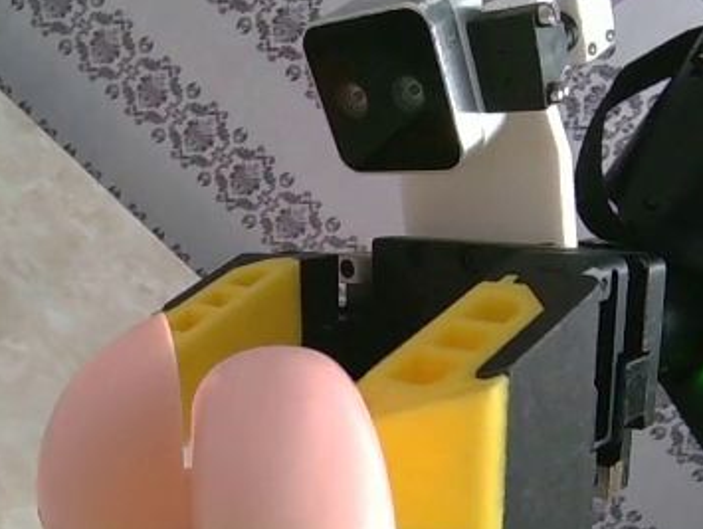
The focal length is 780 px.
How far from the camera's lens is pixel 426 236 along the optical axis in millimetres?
219

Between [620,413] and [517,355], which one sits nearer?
[517,355]

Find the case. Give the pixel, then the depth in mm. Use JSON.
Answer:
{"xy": [278, 510], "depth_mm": 71}

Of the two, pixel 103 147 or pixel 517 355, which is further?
pixel 103 147

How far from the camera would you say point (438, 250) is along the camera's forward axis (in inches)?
8.01

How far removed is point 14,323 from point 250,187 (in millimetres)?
302

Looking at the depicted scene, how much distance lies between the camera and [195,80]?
72.4 cm

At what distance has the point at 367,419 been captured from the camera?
0.08 meters

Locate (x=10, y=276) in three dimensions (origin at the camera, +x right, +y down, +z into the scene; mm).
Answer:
(-234, 8, 521)

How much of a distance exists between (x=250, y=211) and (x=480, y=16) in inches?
22.79

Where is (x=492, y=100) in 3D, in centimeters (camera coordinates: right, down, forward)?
(3.3, -3.9, 19.3)

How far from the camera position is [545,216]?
0.20 m

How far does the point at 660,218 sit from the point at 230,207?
554 mm

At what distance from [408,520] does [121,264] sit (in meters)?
0.53

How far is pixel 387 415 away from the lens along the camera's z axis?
0.437 ft

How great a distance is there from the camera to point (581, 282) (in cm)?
16.0

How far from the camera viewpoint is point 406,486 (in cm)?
13.4

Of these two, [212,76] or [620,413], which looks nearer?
[620,413]
